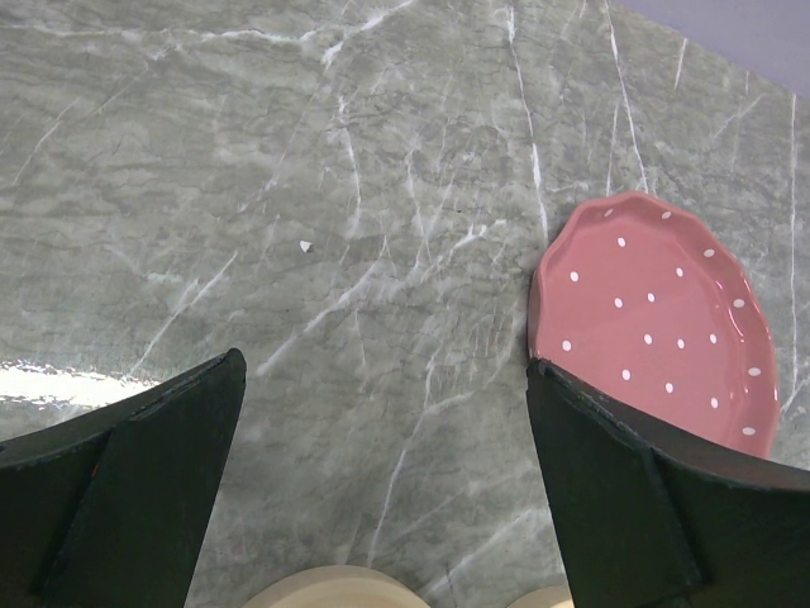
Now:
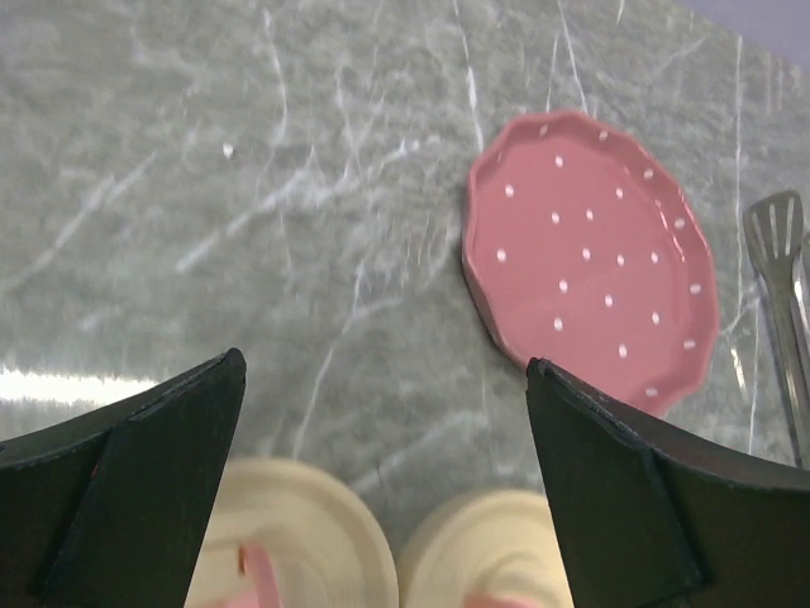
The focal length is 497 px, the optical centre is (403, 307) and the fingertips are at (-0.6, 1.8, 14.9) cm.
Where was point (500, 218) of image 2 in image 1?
[566, 306]
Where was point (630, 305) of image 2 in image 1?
[690, 391]
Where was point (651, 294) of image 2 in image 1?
[710, 378]
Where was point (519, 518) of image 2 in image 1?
out of view
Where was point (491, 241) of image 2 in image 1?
[558, 330]
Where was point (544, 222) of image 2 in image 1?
[608, 307]
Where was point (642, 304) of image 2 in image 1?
[701, 389]
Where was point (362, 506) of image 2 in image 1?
out of view
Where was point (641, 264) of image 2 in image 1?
[700, 347]
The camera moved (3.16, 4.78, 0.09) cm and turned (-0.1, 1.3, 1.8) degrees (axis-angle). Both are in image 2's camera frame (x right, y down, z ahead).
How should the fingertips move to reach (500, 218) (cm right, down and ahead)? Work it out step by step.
In image 1: (566, 306)
Lens distortion: small
Without the rotation = (566, 306) rotated by (0.1, -1.3, -1.8) degrees = (553, 300)
Shift in y = 300 - 218 = 82 px
Pixels from centre = 300 - 307 = -7 px
Depth = (focal length * move down - pixels from centre * move ahead) / shift = (497 * 4.78 - (-7) * 0.09) / 82 = (2375.66 - (-0.63)) / 82 = 2376.29 / 82 = 29.0 cm
Right of the camera = (x - centre x) * depth / focal length = (500 - 403) * 29.0 / 497 = 5.7 cm
Down from the camera = (y - centre y) * depth / focal length = (218 - 307) * 29.0 / 497 = -5.2 cm
From the fingertips = (right, down, depth) - fingertips = (5.7, -5.2, 29.0) - (-0.6, 1.8, 14.9) = (6.3, -7.0, 14.1) cm
Is that point where the fingertips would close? no
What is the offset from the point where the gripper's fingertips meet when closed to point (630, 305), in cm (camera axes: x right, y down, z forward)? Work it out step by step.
In image 1: (690, 391)
Lens distortion: small
Without the rotation = (690, 391) rotated by (0.1, -1.3, -1.8) degrees = (678, 380)
Shift in y = 380 - 305 = 75 px
Pixels from centre = 380 - 307 = 73 px
Depth = (focal length * move down - pixels from centre * move ahead) / shift = (497 * 4.78 - 73 * 0.09) / 75 = (2375.66 - 6.57) / 75 = 2369.09 / 75 = 31.6 cm
Right of the camera: about 14.6 cm
Down from the camera: about -0.1 cm
From the fingertips = (right, down, depth) - fingertips = (14.6, -0.1, 31.6) - (-0.6, 1.8, 14.9) = (15.2, -1.9, 16.7) cm
Is that point where the fingertips would close? no
